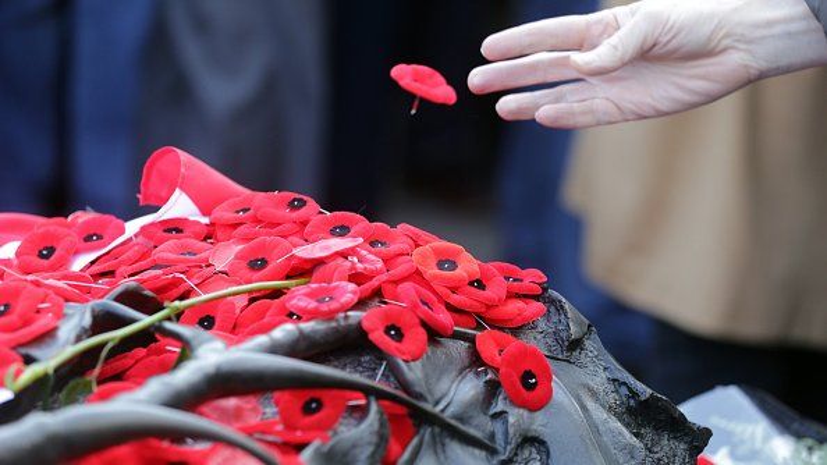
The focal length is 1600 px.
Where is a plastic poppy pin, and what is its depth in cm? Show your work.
Position in the image: (423, 84)
Edge pixels: (391, 68), (455, 100)
Apparent size = √((455 - 391)² + (100 - 68)²) = 72 px
True size ≈ 4.0 cm
Distance from the camera = focal length × true size / apparent size = 1600 × 4.0 / 72 = 88.9 cm
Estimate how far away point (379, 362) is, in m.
0.748
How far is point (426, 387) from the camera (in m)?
0.735
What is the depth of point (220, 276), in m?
0.785
